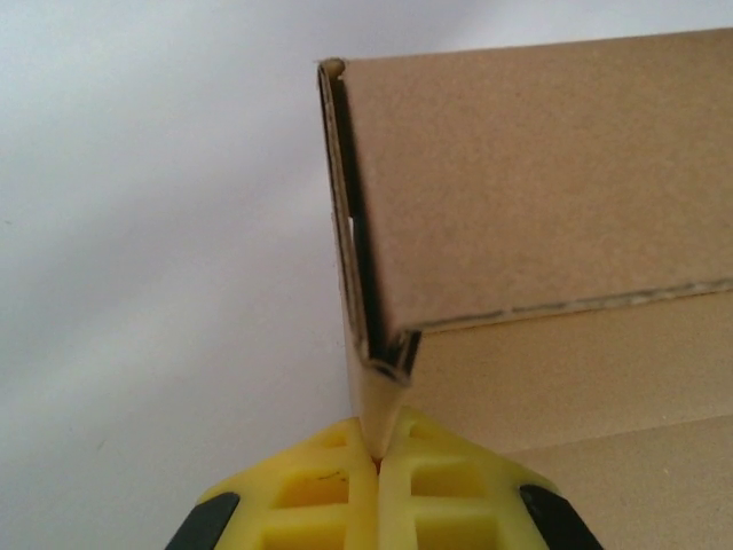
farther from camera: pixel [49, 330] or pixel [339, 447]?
Pixel [49, 330] is farther.
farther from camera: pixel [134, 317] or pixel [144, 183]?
Pixel [144, 183] is farther.
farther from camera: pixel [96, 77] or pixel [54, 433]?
Pixel [96, 77] is farther.
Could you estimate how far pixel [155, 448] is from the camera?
I'd say 12.7 cm.
